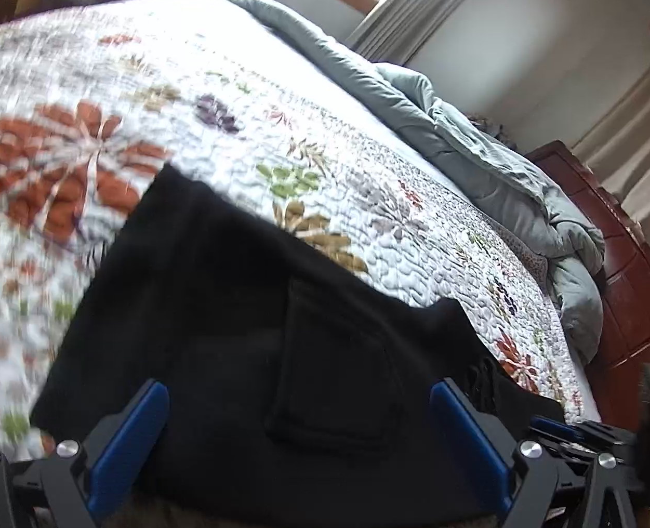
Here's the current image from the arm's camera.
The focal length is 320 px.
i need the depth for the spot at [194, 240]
About 0.157 m.
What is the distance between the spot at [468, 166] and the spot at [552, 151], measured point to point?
About 1.217 m.
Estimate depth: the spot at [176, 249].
About 0.147 m.
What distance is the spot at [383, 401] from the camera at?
About 0.201 m.
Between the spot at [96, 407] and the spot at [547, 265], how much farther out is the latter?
About 0.841 m.
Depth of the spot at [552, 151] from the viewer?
About 1.552 m.
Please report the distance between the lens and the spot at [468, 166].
About 0.942 m.
